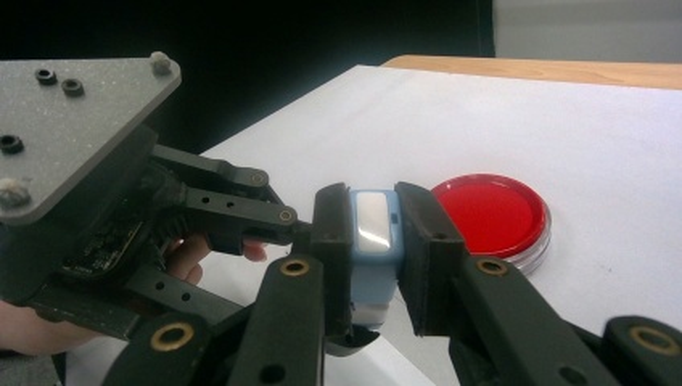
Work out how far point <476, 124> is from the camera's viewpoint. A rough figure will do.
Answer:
35 cm.
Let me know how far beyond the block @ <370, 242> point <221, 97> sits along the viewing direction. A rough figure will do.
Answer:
47 cm.
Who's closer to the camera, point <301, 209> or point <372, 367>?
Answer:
Point <372, 367>.
